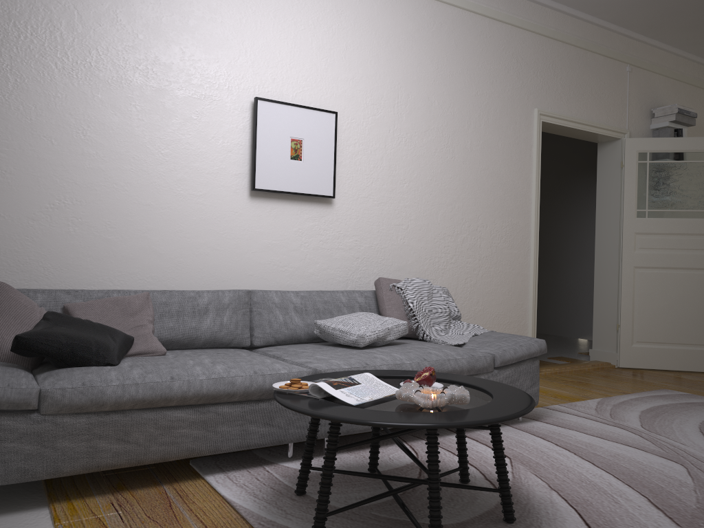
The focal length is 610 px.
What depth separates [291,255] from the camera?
3948 millimetres

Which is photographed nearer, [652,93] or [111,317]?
[111,317]

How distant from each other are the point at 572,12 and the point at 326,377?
14.3ft

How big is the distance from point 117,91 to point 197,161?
567mm

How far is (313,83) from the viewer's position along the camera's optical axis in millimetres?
4021

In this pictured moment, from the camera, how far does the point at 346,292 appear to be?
151 inches

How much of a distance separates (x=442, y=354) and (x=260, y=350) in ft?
3.31

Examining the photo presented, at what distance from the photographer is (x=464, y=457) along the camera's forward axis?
8.16 ft

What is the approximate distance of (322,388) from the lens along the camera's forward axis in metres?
2.15

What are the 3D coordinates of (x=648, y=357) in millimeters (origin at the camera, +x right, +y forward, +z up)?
(2538, 5675, -868)

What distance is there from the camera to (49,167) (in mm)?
3186

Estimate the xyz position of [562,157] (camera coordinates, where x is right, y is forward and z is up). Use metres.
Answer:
(2.66, 8.69, 1.53)

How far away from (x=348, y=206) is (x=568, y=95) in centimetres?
250

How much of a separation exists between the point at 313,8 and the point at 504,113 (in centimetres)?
180

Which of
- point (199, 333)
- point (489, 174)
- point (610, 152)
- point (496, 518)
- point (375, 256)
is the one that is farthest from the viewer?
point (610, 152)

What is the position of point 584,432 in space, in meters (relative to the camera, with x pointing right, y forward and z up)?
(1.15, 3.37, -0.93)

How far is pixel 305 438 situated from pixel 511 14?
3879mm

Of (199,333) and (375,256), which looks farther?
(375,256)

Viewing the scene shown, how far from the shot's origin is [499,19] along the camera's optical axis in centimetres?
489

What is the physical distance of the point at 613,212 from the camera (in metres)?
5.85

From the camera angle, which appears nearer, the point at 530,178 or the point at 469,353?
the point at 469,353

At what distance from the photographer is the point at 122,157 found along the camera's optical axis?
338cm

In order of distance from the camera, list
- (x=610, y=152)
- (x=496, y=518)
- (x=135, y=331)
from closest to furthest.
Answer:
1. (x=496, y=518)
2. (x=135, y=331)
3. (x=610, y=152)
